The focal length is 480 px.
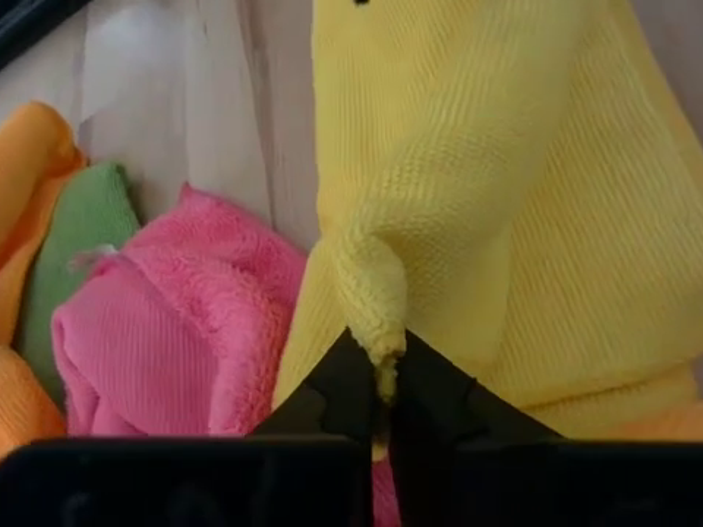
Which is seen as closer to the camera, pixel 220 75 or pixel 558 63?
pixel 558 63

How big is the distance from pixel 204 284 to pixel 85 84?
0.23 m

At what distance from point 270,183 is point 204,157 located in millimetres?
50

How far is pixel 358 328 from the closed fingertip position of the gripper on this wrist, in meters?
0.02

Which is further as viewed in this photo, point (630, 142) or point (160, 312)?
point (160, 312)

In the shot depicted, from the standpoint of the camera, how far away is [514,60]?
12.1 cm

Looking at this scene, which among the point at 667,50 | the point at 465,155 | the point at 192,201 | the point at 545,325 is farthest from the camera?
the point at 192,201

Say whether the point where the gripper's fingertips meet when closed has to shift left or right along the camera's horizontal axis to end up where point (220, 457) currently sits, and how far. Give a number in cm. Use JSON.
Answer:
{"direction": "left", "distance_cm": 1.7}

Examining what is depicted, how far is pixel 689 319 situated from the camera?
0.13 metres

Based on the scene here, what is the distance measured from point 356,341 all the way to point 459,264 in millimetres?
39

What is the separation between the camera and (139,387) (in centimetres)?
17.0

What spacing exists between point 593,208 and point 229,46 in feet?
0.70

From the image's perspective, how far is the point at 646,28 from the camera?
0.16 m

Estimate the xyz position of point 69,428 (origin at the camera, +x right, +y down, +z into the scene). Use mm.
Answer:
(-117, 68, 191)

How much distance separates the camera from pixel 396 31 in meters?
0.17

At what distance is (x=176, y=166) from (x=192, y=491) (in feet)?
0.79

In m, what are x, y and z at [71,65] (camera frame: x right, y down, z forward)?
(-0.204, -0.144, 0.337)

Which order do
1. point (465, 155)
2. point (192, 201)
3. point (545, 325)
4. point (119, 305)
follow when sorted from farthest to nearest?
1. point (192, 201)
2. point (119, 305)
3. point (545, 325)
4. point (465, 155)

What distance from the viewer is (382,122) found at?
0.543ft

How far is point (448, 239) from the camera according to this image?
4.47 inches

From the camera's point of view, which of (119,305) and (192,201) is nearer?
(119,305)

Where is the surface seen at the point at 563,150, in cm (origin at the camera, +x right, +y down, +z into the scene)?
(6.4, -3.5, 14.6)

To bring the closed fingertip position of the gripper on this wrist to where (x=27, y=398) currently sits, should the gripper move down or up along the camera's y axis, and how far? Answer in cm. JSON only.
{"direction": "down", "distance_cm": 3.8}

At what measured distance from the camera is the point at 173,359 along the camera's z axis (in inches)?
6.73

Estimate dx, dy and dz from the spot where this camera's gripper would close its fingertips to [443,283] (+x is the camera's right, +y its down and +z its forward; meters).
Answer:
(0.015, -0.015, 0.007)

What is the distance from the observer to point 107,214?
9.41 inches
